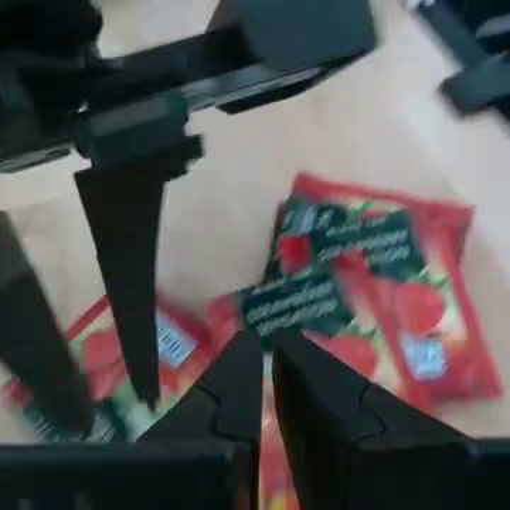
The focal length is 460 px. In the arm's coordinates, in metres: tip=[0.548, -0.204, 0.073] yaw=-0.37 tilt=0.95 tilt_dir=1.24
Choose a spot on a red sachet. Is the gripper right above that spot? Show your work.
Red sachet: at (367, 200)
Going straight down, the gripper lands at: (257, 417)
Error right in the picture ≈ 0.048 m
Error up in the picture ≈ 0.079 m
Picture right, in the arm's axes = (cos(yaw), sin(yaw)) = (cos(-0.37), sin(-0.37)) = (0.932, -0.362)
Picture up, in the arm's axes = (-sin(yaw), cos(yaw)) = (0.362, 0.932)
Move = error right × picture right + error up × picture up = 0.048 × (0.932, -0.362) + 0.079 × (0.362, 0.932) = (0.073, 0.056) m
New position = tip + move = (0.548, -0.204) + (0.073, 0.056) = (0.621, -0.148) m
Length of the move = √(0.073² + 0.056²) = 0.092 m
Lined up (within 0.02 m)? 0.092 ≥ 0.02, so no
